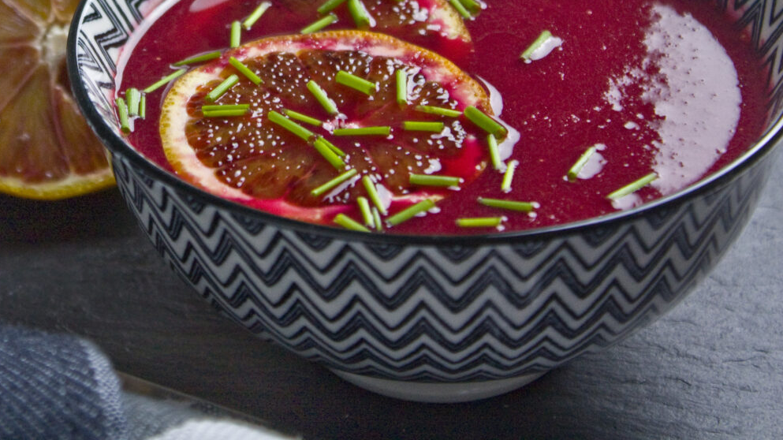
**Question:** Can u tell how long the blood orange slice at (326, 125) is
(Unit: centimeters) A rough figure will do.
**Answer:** Around 6 cm

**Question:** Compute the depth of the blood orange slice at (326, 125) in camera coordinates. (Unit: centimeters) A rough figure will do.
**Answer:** Around 36 cm

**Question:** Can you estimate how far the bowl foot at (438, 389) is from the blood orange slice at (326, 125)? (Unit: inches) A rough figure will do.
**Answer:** Around 2 in

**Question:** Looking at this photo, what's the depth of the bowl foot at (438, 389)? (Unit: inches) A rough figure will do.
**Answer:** Around 14 in

